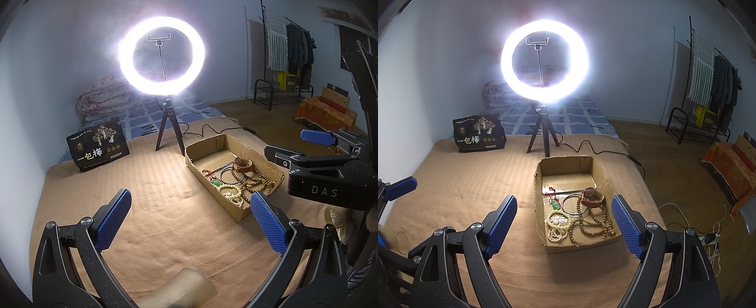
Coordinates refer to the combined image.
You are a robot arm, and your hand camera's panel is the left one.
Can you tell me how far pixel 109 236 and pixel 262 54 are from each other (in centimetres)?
256.8

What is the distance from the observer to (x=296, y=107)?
1778 millimetres

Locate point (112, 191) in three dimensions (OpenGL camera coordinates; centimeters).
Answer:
(-23.6, -12.9, -38.8)

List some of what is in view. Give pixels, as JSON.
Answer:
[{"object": "tape roll", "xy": [338, 223]}]

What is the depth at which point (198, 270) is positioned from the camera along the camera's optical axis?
20.7 centimetres

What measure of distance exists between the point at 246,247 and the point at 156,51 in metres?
0.55

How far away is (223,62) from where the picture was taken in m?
1.67

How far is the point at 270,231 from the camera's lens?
0.07 meters

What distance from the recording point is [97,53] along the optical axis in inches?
40.91

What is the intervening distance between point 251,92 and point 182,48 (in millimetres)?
2057

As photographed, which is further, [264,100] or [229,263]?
[264,100]

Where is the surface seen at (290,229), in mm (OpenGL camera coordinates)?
(55, -44, -56)

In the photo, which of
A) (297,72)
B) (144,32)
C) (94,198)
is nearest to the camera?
(144,32)

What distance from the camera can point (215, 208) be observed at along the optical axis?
328 mm

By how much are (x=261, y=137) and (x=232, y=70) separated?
1.17 meters

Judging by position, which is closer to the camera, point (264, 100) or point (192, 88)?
point (192, 88)

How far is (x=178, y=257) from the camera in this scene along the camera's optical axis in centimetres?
23.4

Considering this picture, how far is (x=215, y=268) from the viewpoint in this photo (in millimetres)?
208
